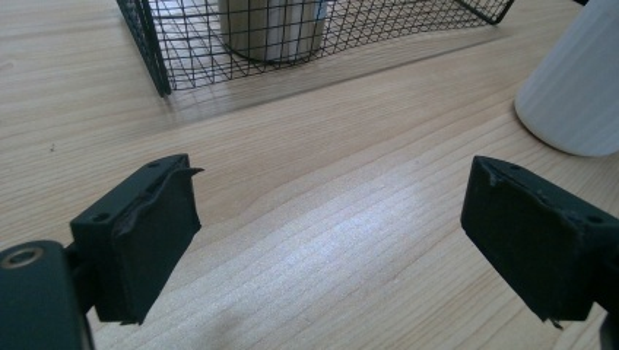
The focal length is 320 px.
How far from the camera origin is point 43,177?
0.170 meters

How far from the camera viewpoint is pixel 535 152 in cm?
23.5

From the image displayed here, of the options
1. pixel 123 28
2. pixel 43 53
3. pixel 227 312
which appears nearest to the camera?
pixel 227 312

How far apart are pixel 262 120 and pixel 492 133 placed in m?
0.175

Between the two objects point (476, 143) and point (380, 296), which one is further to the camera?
point (476, 143)

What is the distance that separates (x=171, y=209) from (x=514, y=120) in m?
0.271

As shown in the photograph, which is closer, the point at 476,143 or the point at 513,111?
the point at 476,143

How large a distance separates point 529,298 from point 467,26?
0.354 meters

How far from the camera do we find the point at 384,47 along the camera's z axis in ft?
0.968

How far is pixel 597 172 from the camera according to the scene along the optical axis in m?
0.231

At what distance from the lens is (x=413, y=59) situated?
0.953 ft

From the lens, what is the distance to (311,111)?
0.228 meters

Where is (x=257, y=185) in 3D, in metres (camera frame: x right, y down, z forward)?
(-0.030, 0.006, 0.184)

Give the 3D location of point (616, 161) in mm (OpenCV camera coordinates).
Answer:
(236, -11, 242)

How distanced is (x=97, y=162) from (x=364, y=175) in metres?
0.157

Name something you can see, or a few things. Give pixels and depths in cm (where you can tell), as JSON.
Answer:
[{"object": "wire basket", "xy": [156, 56]}, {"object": "steel tumbler", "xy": [270, 28], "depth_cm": 22.8}, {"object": "white mug", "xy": [577, 88], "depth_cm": 20.8}]

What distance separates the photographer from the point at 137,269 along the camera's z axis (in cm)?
6.9

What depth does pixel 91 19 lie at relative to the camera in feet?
0.860
